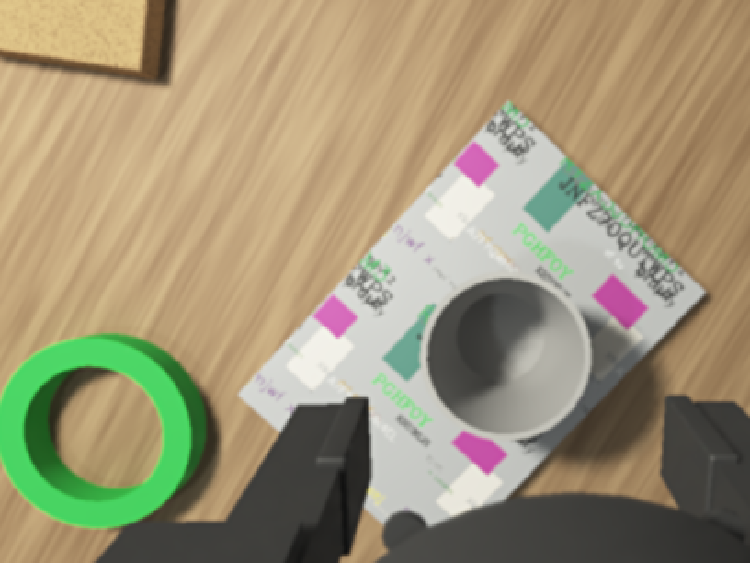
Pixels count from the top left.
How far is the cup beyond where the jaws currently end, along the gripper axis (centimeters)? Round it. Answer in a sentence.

Only counting the approach direction, the cup is forward of the fingertip plane by 24 cm.

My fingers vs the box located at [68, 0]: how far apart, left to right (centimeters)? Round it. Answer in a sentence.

Seen from the wrist camera, the box is offset from the fingertips by 22 cm left.

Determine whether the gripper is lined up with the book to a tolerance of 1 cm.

No

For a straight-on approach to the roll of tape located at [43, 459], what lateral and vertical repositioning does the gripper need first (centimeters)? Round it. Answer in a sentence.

In its own frame, the gripper should go toward the roll of tape by 25 cm left and 11 cm down.

